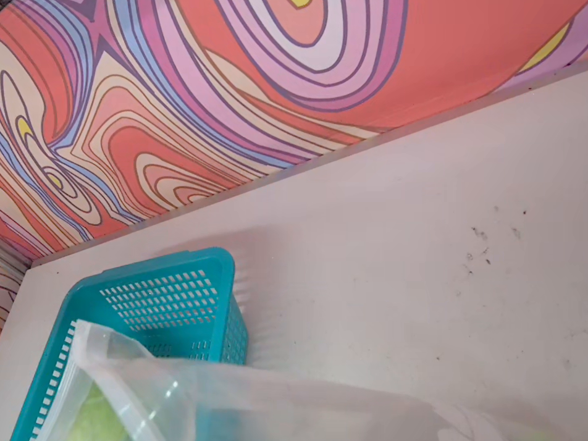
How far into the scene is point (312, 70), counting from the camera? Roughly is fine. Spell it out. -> fifty-five centimetres
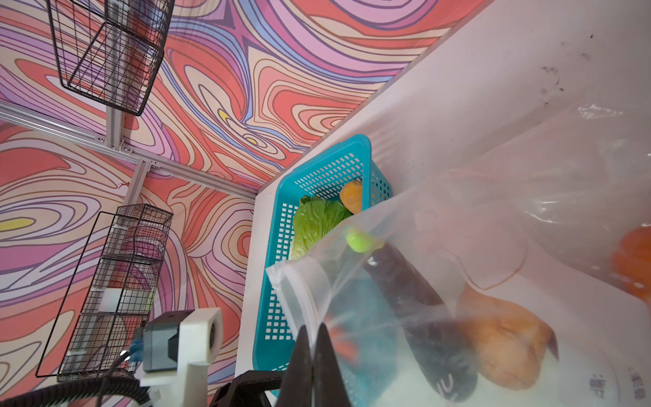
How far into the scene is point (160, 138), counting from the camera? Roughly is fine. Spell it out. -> sixty-nine centimetres
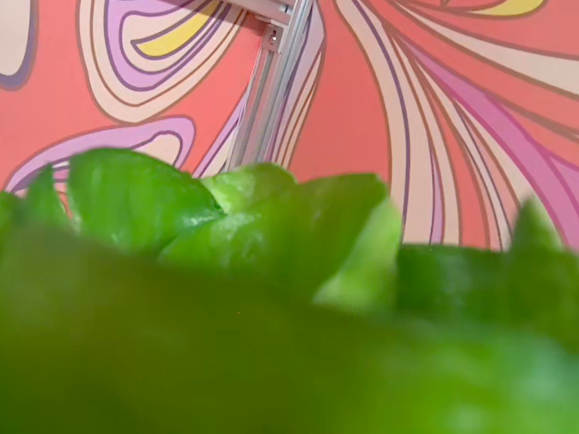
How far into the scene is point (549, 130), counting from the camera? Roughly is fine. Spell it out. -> fifty centimetres
